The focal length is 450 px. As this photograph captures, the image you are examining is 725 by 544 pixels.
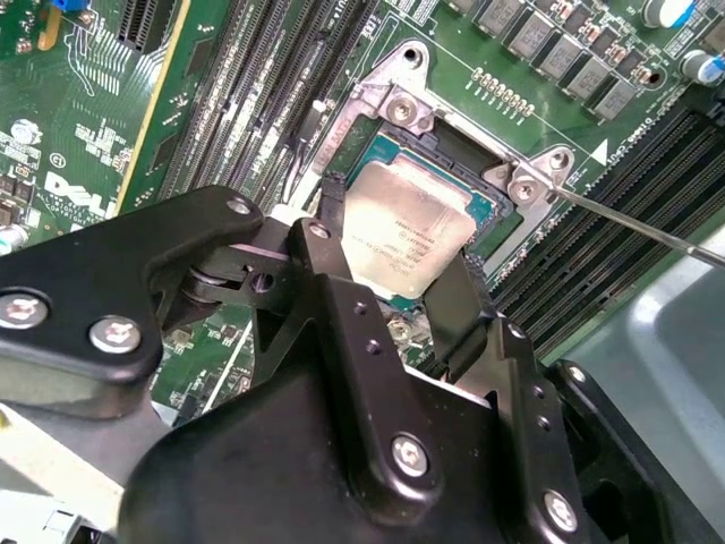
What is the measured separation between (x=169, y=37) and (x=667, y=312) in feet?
0.612

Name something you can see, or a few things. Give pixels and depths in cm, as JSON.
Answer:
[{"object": "thin lever rod", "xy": [633, 223], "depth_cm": 11.2}, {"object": "cpu", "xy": [402, 227], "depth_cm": 14.4}]

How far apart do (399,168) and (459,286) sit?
0.041 m

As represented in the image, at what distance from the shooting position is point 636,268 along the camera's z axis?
0.524 feet

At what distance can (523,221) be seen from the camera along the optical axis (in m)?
0.151

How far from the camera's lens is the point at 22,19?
0.107m

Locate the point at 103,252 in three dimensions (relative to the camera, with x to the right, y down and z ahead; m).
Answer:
(-0.042, -0.003, 0.073)

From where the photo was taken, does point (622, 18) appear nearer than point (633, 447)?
No

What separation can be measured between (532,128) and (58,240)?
12.5cm

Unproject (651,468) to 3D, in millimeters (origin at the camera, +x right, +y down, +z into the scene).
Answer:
(60, 41, 91)

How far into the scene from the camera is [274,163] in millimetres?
144

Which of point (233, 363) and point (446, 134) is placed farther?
point (233, 363)

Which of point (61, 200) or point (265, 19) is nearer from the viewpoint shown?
point (265, 19)

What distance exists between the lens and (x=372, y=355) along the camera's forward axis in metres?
0.076

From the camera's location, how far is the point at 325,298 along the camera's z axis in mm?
85

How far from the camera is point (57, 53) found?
130 millimetres

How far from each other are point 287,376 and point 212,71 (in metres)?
0.098

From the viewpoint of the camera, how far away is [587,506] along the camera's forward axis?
9.4 centimetres
